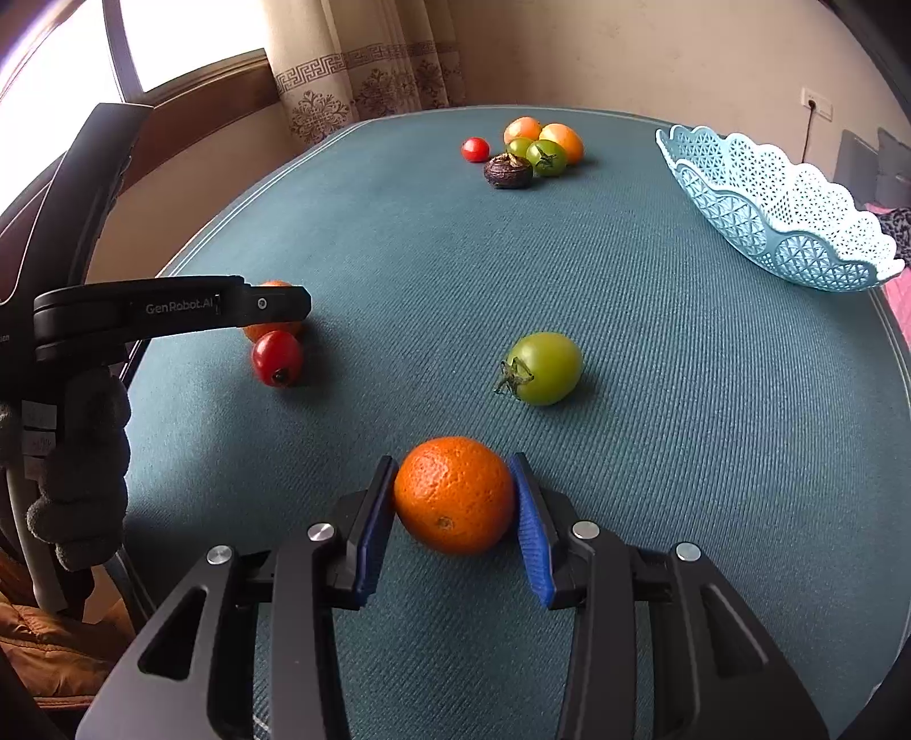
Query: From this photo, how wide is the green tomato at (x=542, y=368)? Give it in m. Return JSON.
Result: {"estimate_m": 0.028}
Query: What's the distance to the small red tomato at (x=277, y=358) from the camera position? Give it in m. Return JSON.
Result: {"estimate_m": 0.156}
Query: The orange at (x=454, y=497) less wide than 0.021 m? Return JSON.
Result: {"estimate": false}
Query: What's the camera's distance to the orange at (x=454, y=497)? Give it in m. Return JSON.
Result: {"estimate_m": 0.091}
